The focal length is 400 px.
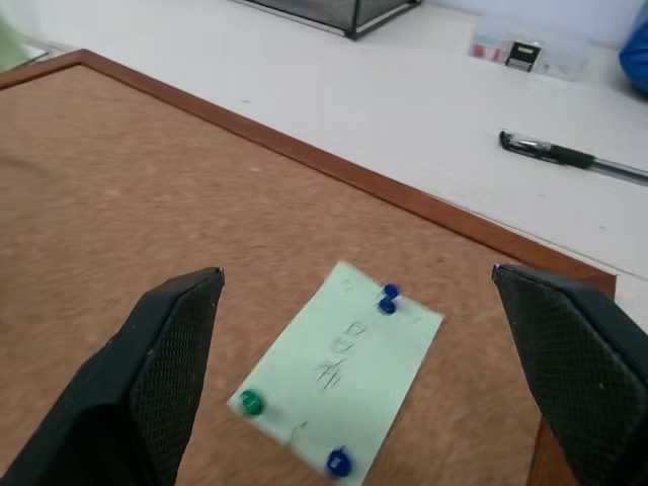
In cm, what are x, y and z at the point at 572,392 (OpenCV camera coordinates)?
(4.5, 2.7, 7.1)

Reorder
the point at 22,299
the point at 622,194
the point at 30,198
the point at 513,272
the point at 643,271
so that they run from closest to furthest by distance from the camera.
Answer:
the point at 513,272 → the point at 22,299 → the point at 30,198 → the point at 643,271 → the point at 622,194

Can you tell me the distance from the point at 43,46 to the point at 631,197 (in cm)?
46.1

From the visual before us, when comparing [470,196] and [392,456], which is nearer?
[392,456]

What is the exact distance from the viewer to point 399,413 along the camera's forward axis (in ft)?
0.455

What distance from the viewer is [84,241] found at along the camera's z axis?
178 mm

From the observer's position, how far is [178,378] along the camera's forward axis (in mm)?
71

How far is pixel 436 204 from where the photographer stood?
21.8cm

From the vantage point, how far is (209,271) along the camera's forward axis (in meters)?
0.096

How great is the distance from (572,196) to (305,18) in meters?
0.321

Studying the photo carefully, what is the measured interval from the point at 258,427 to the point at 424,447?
0.056m

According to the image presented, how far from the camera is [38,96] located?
10.18 inches

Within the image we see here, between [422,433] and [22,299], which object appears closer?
[422,433]

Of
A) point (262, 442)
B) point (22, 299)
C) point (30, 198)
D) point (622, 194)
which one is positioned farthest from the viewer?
point (622, 194)

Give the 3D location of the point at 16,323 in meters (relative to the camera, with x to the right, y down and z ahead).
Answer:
(-0.115, 0.030, 0.147)

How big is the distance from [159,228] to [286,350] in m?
0.088

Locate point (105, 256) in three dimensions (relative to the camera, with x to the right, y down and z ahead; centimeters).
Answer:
(-9.5, 0.6, 17.3)

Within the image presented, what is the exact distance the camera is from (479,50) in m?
0.399

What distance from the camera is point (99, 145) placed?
22.8 centimetres

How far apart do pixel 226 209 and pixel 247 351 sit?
0.081m

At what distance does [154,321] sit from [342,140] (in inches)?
8.87

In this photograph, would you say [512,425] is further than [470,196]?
No

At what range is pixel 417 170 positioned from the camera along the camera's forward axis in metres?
0.257
